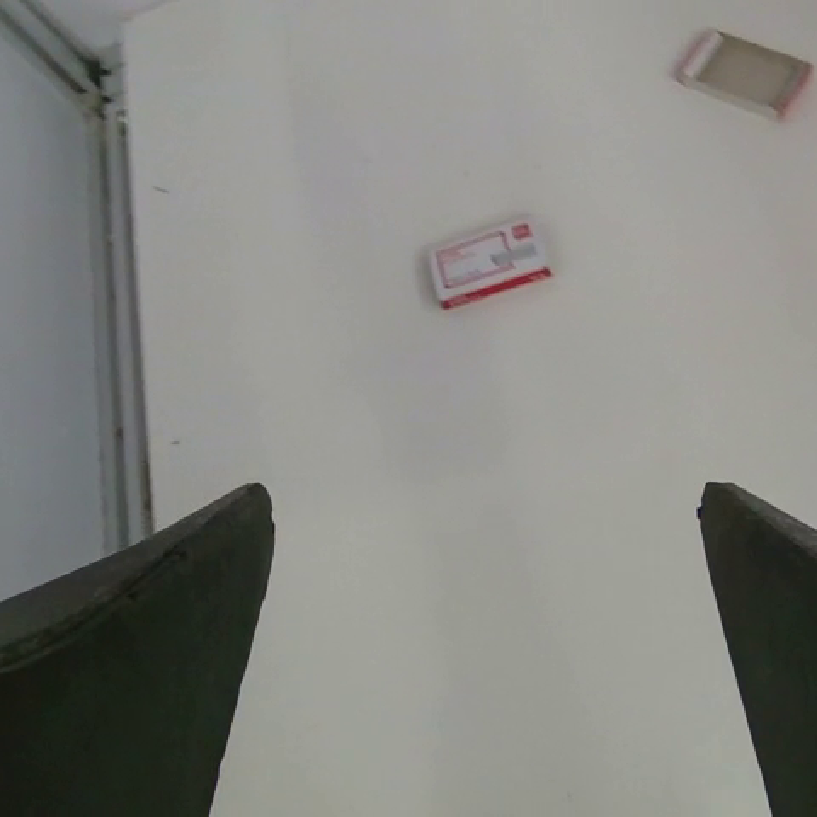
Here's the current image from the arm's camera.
Still short of the red-and-white box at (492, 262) after the jaws advance 12 cm straight ahead? Reply YES or NO.
YES
